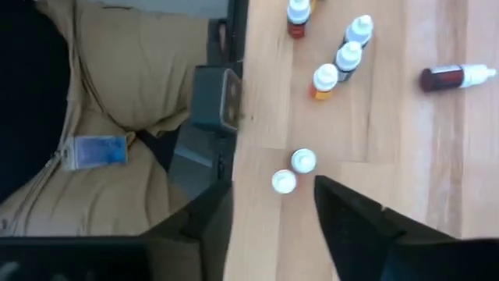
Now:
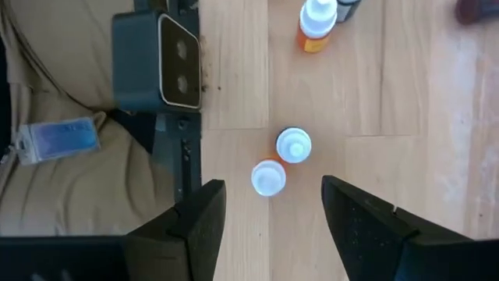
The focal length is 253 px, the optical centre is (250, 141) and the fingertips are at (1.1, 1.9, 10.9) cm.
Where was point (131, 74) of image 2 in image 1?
[203, 104]
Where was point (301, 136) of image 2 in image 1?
[309, 154]
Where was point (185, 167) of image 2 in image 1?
[219, 173]
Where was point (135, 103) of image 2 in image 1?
[203, 121]
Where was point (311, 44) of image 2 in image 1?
[319, 95]
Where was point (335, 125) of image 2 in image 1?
[334, 151]
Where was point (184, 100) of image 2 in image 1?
[231, 123]
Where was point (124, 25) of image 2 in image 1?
[203, 73]
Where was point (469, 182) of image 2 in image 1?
[429, 202]
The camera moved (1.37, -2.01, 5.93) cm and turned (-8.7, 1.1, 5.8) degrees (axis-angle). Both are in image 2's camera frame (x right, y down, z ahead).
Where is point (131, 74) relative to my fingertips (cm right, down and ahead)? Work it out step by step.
Same point in image 1: (203, 104)
Lens distortion: small
With the camera's turn undone = (203, 104) rotated by (8.7, -1.1, -5.8) degrees = (191, 69)
Shift in x = 191 - 131 = 60 px
Pixels from centre = 191 - 250 = -59 px
Depth = (focal length * move right - pixels from centre * move ahead) / shift = (253 * 1.37 - (-59) * 5.93) / 60 = (346.61 - (-349.87)) / 60 = 696.48 / 60 = 11.6 cm
Right of the camera = (x - centre x) * depth / focal length = (131 - 250) * 11.6 / 253 = -5.5 cm
Down from the camera = (y - centre y) * depth / focal length = (74 - 141) * 11.6 / 253 = -3.1 cm
From the fingertips = (right, down, depth) - fingertips = (-5.5, -3.1, 11.6) - (1.1, 1.9, 10.9) = (-6.6, -5.0, 0.7) cm
Is that point where the fingertips would close? no
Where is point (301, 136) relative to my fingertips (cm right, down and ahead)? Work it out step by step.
Same point in image 1: (309, 154)
Lens distortion: small
With the camera's turn undone = (309, 154) rotated by (8.7, -1.1, -5.8) degrees = (303, 110)
Shift in y = 110 - 136 = -26 px
Pixels from centre = 110 - 141 = -31 px
Depth = (focal length * move down - pixels from centre * move ahead) / shift = (253 * (-2.01) - (-31) * 5.93) / (-26) = (-508.53 - (-183.83)) / (-26) = -324.7 / (-26) = 12.5 cm
Right of the camera = (x - centre x) * depth / focal length = (301 - 250) * 12.5 / 253 = 2.5 cm
Down from the camera = (y - centre y) * depth / focal length = (136 - 141) * 12.5 / 253 = -0.2 cm
From the fingertips = (right, down, depth) - fingertips = (2.5, -0.2, 12.5) - (1.1, 1.9, 10.9) = (1.4, -2.1, 1.6) cm
Is that point where the fingertips would close? no
